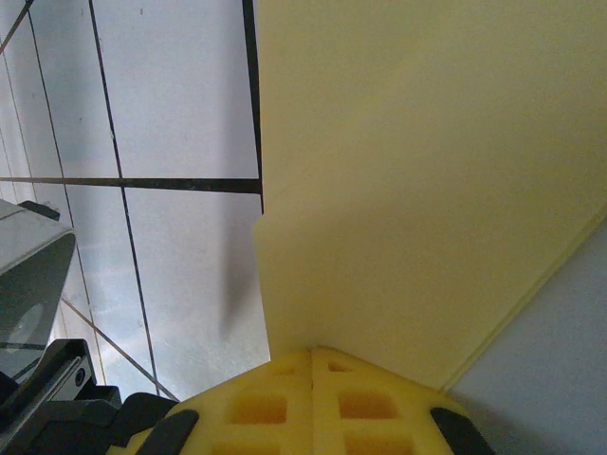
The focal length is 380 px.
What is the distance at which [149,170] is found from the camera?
14.2 centimetres

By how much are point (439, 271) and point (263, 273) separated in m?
0.049

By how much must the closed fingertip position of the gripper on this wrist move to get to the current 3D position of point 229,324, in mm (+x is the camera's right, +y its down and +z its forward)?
(-26, -4, 30)

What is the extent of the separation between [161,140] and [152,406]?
86 millimetres

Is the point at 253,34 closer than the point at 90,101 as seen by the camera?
Yes

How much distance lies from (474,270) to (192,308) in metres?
0.108

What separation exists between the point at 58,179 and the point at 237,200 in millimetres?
201

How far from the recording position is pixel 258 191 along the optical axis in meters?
0.098

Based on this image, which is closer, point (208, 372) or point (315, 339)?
point (315, 339)

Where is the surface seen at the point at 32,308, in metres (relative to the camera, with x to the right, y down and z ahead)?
(-0.059, 0.017, 0.081)

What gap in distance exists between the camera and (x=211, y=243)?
0.396ft

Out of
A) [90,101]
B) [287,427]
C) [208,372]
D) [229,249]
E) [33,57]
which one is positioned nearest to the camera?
[287,427]

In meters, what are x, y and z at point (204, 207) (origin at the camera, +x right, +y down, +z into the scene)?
(-0.031, -0.008, 0.119)

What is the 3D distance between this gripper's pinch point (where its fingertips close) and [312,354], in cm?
1.0

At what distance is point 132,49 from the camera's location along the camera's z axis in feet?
0.434

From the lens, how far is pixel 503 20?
0.052 metres

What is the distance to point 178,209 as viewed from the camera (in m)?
0.131

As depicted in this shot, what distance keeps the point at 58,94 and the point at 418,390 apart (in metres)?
0.235

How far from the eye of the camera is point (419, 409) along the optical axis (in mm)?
62

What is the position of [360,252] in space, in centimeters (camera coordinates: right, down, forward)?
(1.2, 0.4, 7.6)

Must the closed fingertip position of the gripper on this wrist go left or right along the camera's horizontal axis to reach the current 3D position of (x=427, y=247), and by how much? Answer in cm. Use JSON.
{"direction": "right", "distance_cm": 2.0}

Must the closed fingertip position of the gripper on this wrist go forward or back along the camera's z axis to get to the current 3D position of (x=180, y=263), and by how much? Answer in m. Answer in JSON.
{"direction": "forward", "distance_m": 0.046}

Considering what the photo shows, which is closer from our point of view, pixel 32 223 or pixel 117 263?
pixel 32 223

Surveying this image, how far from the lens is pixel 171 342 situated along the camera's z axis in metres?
0.162

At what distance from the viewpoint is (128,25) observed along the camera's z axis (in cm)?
13.1

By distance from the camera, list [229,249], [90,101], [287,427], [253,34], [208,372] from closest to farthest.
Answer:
[287,427]
[253,34]
[229,249]
[208,372]
[90,101]

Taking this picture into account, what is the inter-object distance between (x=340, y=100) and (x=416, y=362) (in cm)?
5.3
